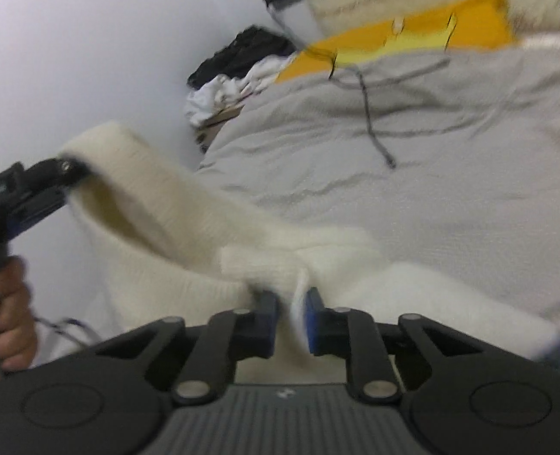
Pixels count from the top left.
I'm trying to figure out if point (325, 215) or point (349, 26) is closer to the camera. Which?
point (325, 215)
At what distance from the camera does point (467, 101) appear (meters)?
0.408
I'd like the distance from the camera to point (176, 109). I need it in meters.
1.123
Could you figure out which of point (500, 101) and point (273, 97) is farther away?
point (273, 97)
